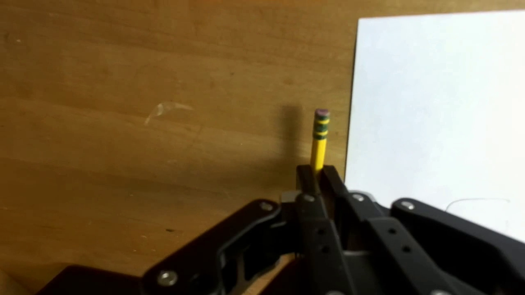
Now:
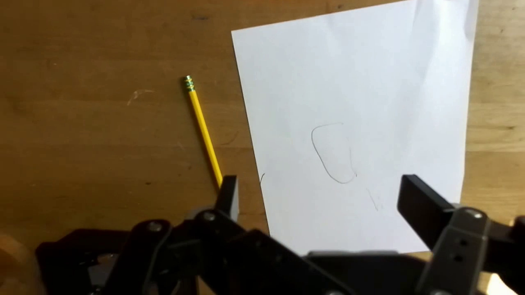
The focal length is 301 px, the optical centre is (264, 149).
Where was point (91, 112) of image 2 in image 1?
[85, 125]
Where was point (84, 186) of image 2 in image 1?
[77, 219]
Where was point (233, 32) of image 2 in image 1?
[362, 21]
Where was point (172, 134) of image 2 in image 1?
[214, 174]
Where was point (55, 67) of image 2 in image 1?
[19, 46]
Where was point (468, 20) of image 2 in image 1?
out of view
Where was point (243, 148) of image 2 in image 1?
hidden
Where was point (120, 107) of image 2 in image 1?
[133, 125]
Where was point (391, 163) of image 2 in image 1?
out of view
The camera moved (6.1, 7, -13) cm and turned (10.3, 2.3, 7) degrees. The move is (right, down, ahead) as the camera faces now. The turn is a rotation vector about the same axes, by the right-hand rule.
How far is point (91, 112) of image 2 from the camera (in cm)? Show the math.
Match in image 1: (85, 125)
Lens distortion: small
With the camera's turn undone = (85, 125) rotated by (-10.3, -2.3, -7) degrees = (68, 203)
Shift in y = 203 - 112 = 91 px
Pixels from centre = 203 - 149 = 54 px
Depth = (focal length * move down - pixels from centre * move ahead) / shift = (301 * 7 - 54 * (-13)) / 91 = (2107 - (-702)) / 91 = 2809 / 91 = 30.9 cm
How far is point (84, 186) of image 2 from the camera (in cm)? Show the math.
Match in image 1: (77, 219)
Lens distortion: small
With the camera's turn undone = (77, 219) rotated by (-10.3, -2.3, -7) degrees = (60, 308)
Shift in y = 308 - 186 = 122 px
Pixels from centre = 308 - 149 = 159 px
Depth = (focal length * move down - pixels from centre * move ahead) / shift = (301 * 7 - 159 * (-13)) / 122 = (2107 - (-2067)) / 122 = 4174 / 122 = 34.2 cm
